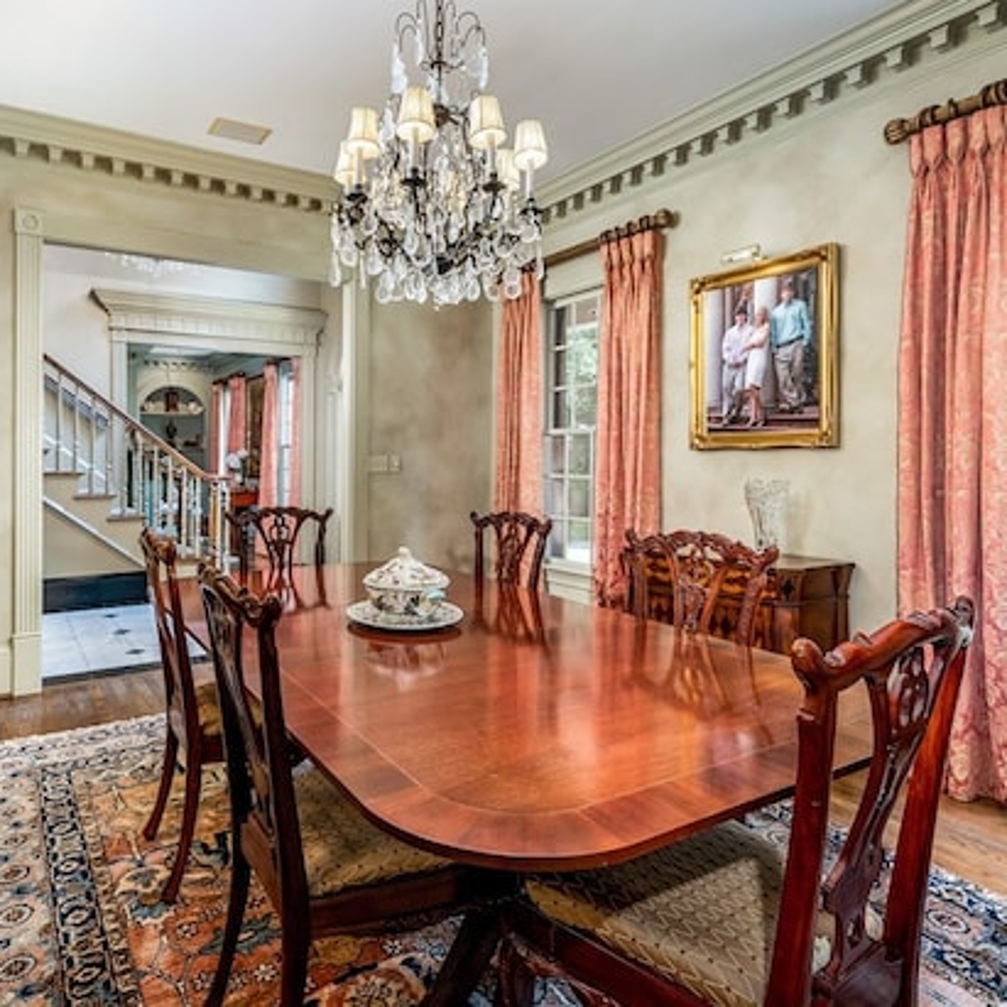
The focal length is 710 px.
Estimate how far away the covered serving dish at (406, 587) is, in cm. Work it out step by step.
Edges: (382, 564), (432, 614)
Actual span ≈ 21.2 cm
Span in the image = √((432 − 382)² + (614 − 564)²) = 71 px
Distance = focal length × actual span ÷ span in the image = 710 × 21.2 ÷ 71 = 212.0 cm
